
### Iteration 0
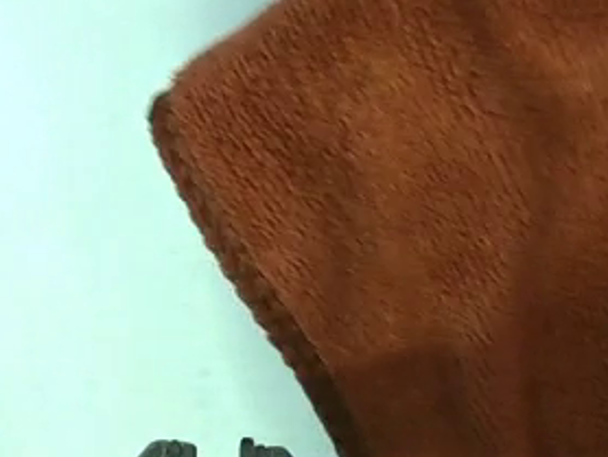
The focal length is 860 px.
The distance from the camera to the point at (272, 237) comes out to 14.7 cm.
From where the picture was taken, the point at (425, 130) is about 13.9 cm away.
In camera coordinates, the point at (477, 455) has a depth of 15.3 cm.
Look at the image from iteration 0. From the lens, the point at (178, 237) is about 19.8 cm away.

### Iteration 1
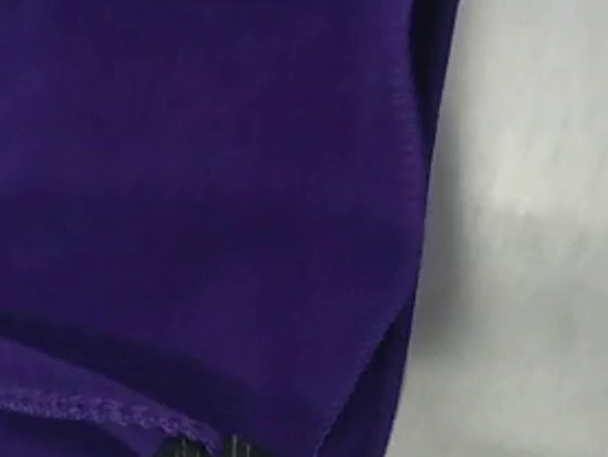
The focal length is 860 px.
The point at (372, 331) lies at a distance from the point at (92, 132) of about 13.0 cm.
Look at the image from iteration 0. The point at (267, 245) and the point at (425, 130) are 3.2 cm apart.
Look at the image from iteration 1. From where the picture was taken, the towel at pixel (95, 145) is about 31.9 cm away.
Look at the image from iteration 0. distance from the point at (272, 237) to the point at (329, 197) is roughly 1.2 cm
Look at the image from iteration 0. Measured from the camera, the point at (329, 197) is 14.5 cm away.
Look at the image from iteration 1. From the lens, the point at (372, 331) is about 27.3 cm away.
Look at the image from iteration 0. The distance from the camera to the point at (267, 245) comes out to 14.7 cm.
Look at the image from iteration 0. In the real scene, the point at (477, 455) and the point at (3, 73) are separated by 15.2 cm, point to point.
